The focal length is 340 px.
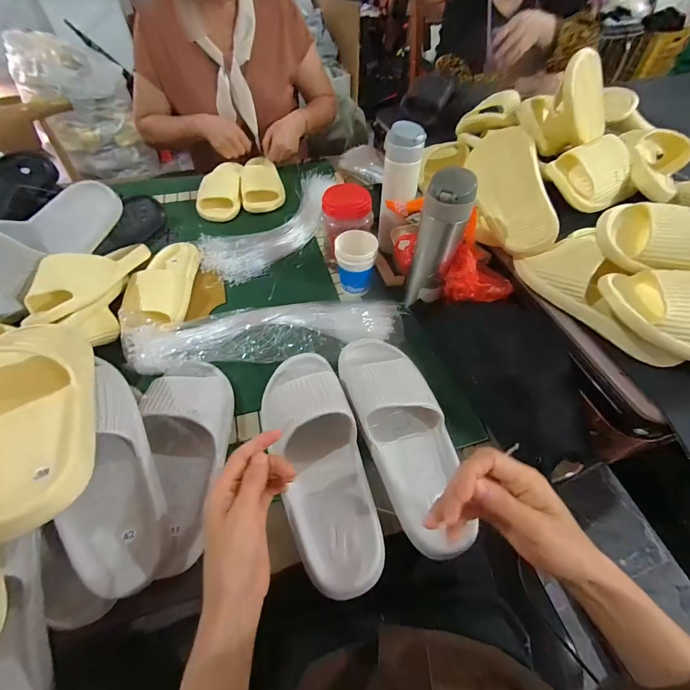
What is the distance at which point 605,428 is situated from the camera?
42.8cm

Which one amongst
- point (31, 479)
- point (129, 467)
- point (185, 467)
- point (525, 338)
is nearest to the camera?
point (31, 479)

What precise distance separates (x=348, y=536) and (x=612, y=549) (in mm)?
1120

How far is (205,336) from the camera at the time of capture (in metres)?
0.52

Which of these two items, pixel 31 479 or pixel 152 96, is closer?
pixel 31 479

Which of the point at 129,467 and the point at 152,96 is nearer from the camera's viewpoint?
the point at 129,467

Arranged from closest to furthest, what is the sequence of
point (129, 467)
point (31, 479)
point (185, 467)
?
point (31, 479) → point (129, 467) → point (185, 467)

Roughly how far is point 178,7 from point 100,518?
1004 mm

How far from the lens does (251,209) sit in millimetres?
816

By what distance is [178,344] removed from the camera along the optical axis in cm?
49.4

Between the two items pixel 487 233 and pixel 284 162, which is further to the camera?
pixel 284 162

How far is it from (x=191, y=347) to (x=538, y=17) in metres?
1.10

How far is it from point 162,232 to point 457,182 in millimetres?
637

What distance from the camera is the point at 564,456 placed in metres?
0.42

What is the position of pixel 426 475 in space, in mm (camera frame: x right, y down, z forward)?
(98, 157, 403)

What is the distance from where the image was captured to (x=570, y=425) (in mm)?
439

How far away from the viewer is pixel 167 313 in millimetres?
563

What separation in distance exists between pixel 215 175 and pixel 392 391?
76.3 cm

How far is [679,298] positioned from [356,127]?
4.291 feet

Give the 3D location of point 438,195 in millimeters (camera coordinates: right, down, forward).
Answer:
(122, -196, 439)

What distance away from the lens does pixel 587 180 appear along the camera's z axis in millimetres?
550

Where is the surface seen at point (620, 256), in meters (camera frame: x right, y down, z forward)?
(0.339, -0.109, 0.413)

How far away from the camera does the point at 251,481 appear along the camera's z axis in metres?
0.30
